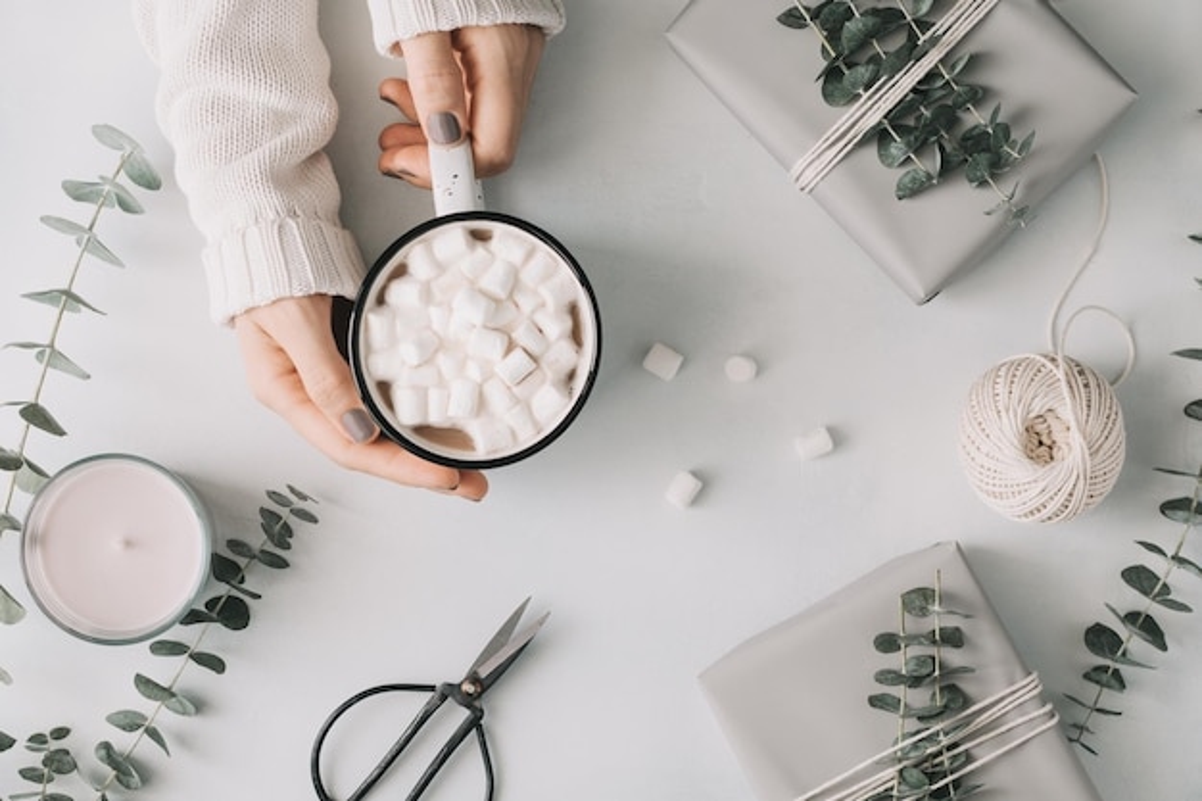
Q: Quick check: width of the candle in glass jar in inches? A rough figure will do.
A: 3 inches.
Q: Guess how far the candle in glass jar is from the lens. (in inches) A rough figure will do.
A: 25 inches.
